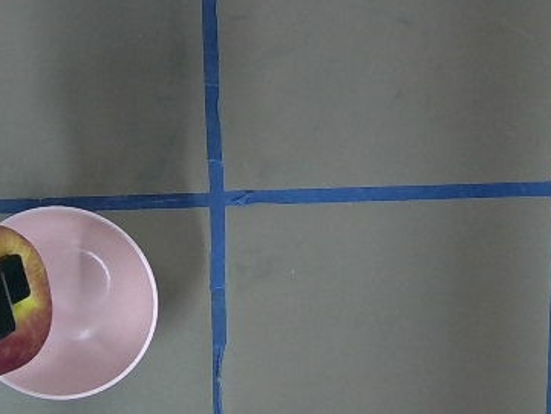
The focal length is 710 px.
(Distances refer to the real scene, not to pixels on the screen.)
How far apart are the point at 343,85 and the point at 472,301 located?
0.174 m

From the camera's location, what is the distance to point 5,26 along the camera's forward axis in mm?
451

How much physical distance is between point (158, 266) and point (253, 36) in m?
0.166

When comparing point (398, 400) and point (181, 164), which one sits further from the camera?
point (398, 400)

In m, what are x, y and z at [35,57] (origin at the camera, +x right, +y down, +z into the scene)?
(-0.156, -0.098, 0.455)

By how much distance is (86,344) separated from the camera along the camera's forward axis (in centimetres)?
48.1

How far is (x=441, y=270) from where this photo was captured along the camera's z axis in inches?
19.57

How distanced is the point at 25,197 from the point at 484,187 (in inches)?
12.19

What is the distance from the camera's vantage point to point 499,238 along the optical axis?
0.499 m

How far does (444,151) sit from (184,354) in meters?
0.225

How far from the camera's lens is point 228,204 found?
1.570 feet

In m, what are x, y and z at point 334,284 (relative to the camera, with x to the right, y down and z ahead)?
(0.040, 0.053, 0.491)

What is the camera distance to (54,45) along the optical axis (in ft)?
1.492

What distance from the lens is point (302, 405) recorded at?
50.0 cm

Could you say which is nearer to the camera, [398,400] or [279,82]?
[279,82]

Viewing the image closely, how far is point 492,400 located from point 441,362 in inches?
1.84

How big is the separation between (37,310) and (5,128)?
6.23 inches

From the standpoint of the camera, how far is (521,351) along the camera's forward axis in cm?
51.0

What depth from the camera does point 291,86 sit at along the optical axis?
0.473m

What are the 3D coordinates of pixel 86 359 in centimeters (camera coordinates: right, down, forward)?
(-12.8, 10.4, 47.6)

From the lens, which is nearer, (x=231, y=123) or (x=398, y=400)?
(x=231, y=123)
